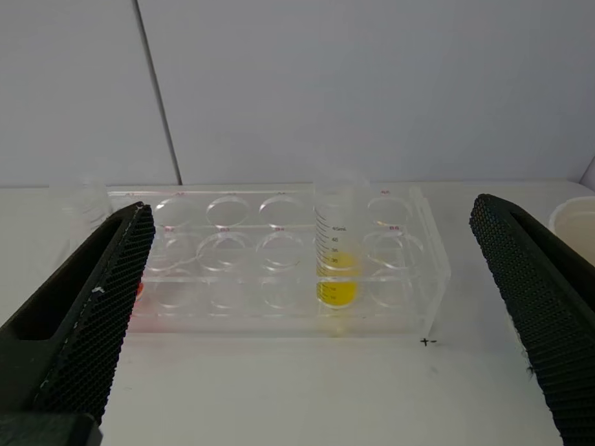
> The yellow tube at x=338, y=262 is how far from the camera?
~249 mm
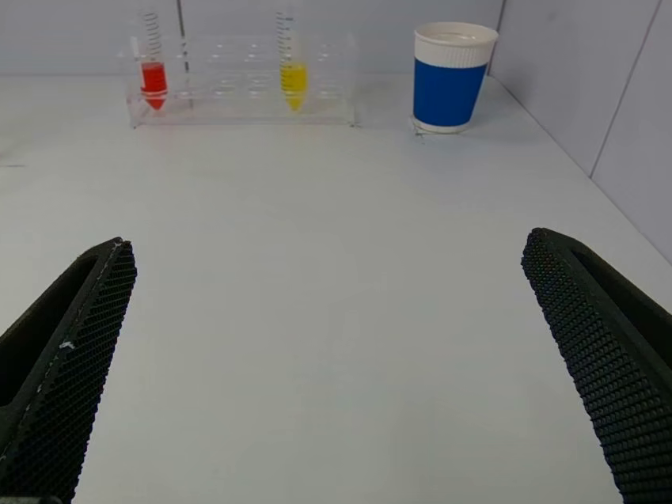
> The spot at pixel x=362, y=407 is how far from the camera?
~265 mm
